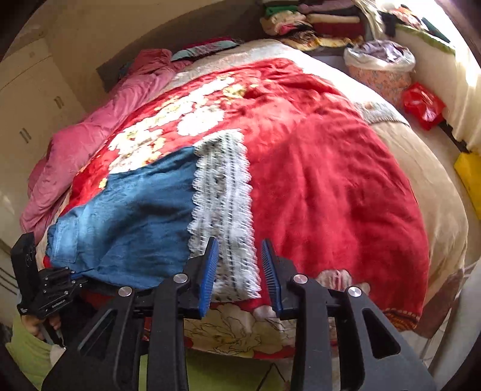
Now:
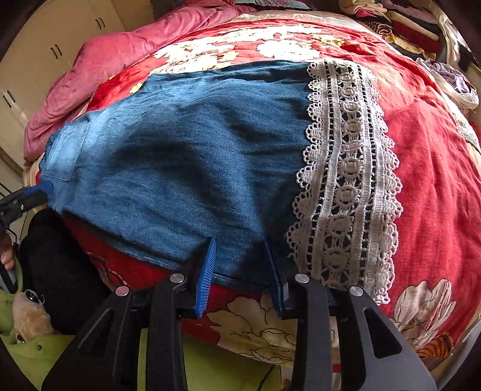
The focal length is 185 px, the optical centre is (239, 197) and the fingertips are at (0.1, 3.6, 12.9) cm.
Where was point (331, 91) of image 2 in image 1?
[208, 164]
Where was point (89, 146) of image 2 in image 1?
[83, 237]
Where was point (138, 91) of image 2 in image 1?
[104, 189]
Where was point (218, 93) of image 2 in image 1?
[148, 190]
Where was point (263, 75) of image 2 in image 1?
[172, 166]
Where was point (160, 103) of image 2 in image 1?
[120, 203]
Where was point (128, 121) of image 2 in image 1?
[104, 217]
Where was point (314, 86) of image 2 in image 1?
[199, 163]
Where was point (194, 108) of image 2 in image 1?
[138, 204]
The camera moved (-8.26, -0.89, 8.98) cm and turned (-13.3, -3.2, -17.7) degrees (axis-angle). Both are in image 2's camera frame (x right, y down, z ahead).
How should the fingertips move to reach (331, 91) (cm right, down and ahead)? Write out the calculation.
Same point in image 1: (208, 164)
Lens distortion: too large to triangulate
Depth by eye: about 12.5 cm
Right of the camera: about 8.0 cm
Down from the camera: about -9.2 cm
Offset = (right, down, depth) - fingertips = (8.0, -9.2, 12.5) - (0.1, 3.6, 12.9) = (7.9, -12.8, -0.4) cm
Would closing now pinch that exact spot? no
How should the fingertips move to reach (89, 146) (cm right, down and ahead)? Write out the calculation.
Same point in image 1: (83, 237)
Lens distortion: too large to triangulate
Depth by eye: about 19.1 cm
Right of the camera: about -21.3 cm
Down from the camera: about -7.3 cm
Offset = (right, down, depth) - fingertips = (-21.3, -7.3, 19.1) - (0.1, 3.6, 12.9) = (-21.4, -10.9, 6.2) cm
Would closing now pinch that exact spot? no
